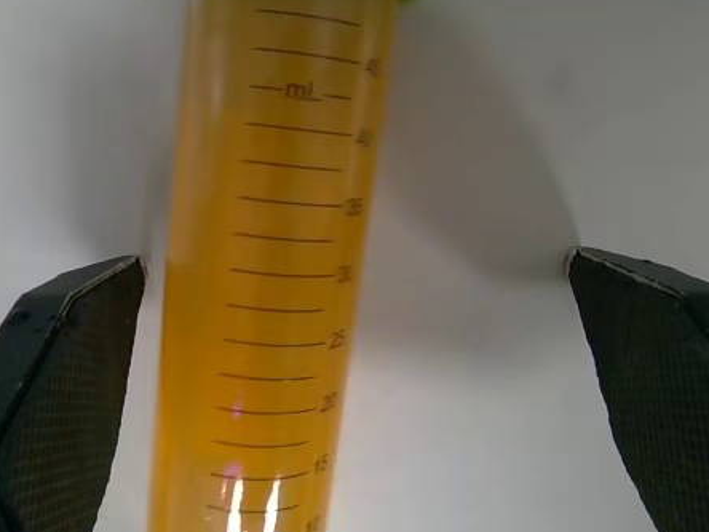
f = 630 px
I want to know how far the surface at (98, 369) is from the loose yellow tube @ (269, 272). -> 3 centimetres
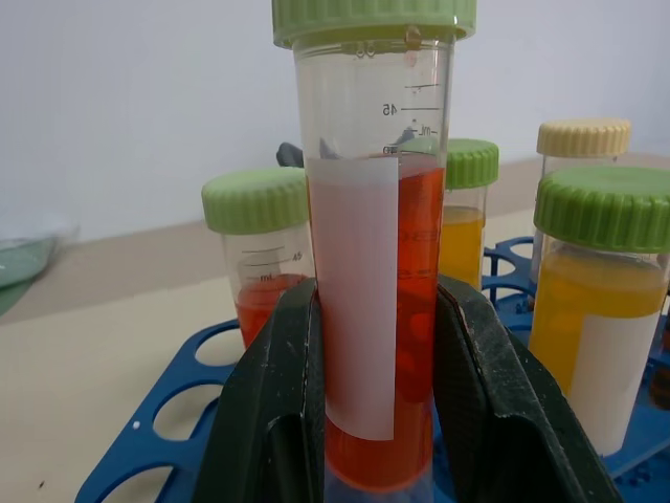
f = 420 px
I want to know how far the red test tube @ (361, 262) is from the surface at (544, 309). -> 7 centimetres
